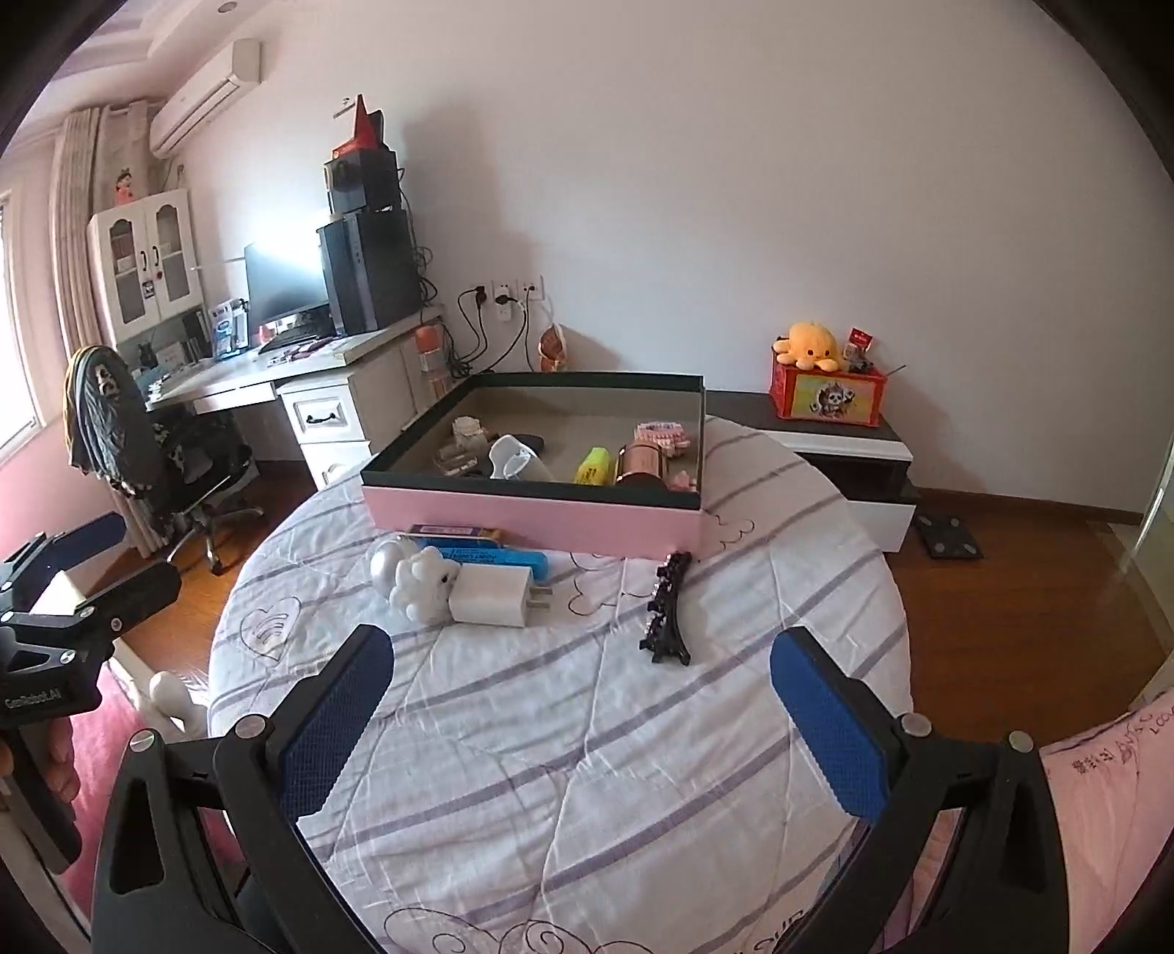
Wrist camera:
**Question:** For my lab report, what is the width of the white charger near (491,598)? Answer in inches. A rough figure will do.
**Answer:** 2 inches

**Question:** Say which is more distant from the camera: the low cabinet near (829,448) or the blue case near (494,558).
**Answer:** The low cabinet

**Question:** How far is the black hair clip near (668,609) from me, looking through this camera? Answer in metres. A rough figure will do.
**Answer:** 0.27 metres

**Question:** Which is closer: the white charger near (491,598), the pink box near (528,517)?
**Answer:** The white charger

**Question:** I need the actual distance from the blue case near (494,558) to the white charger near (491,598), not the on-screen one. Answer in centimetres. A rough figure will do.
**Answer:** 5 centimetres

